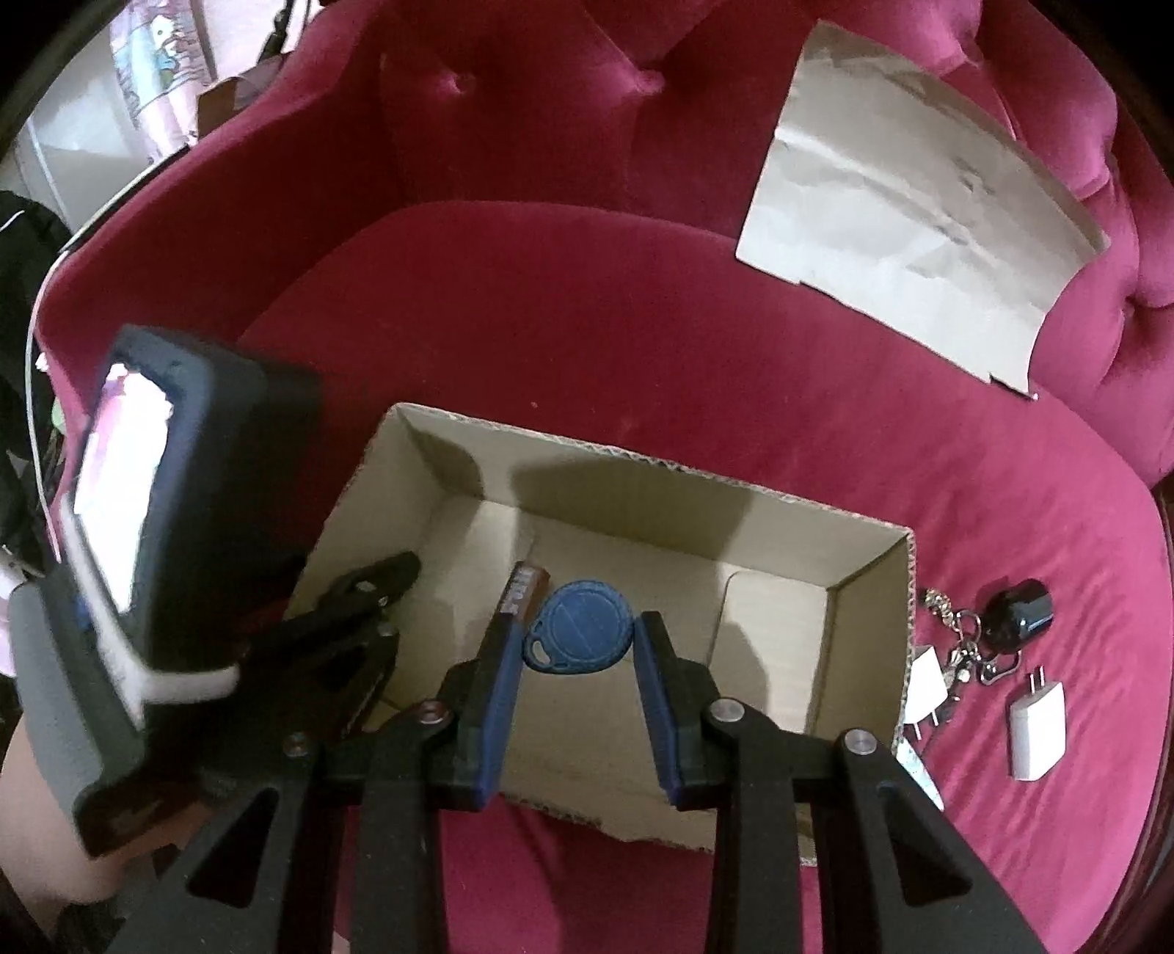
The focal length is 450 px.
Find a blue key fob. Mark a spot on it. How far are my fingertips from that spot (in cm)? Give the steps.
Where the fingertips would meet: at (584, 633), depth ≈ 12.9 cm
Blue key fob: at (584, 626), depth ≈ 12.3 cm
Ahead = object depth − fingertip depth = 12.3 − 12.9 = -0.6 cm
Right of the fingertips ≈ 0.0 cm
Down from the fingertips ≈ -0.4 cm
Total distance = √(ahead² + right² + down²) = √((-0.6)² + 0.0² + (-0.4)²) = 0.7 cm
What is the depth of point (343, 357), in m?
0.274
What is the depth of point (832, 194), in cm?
24.9
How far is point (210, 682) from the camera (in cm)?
6.4
